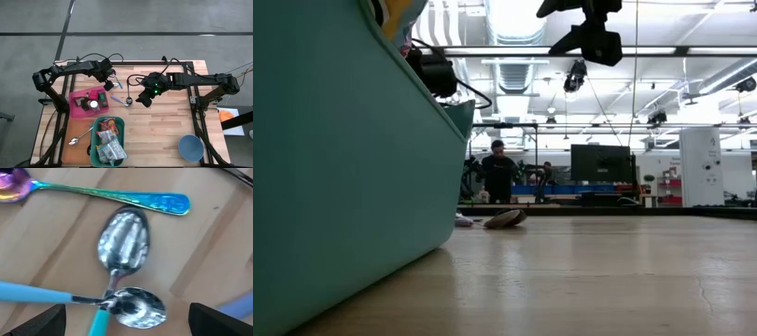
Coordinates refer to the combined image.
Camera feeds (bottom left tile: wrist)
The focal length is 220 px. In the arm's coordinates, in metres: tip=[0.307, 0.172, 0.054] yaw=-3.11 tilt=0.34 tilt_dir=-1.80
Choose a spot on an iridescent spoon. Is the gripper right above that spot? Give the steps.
Iridescent spoon: at (58, 185)
Spot straight below the gripper: (115, 298)
Offset right in the image: about -0.042 m
Offset up in the image: about 0.085 m
Image right, in the arm's axes = (cos(yaw), sin(yaw)) = (cos(-3.11), sin(-3.11)) = (-1.000, -0.032)
Image up, in the arm's axes = (-sin(yaw), cos(yaw)) = (0.032, -1.000)
Move = offset right * image right + offset up * image up = -0.042 * (-1.000, -0.032) + 0.085 * (0.032, -1.000) = (0.045, -0.084) m
New position = tip + move = (0.307, 0.172) + (0.045, -0.084) = (0.352, 0.088) m
Length of the move = sqrt(0.045^2 + (-0.084)^2) = 0.095 m
Lined up (within 0.02 m)? 0.095 >= 0.02, so no
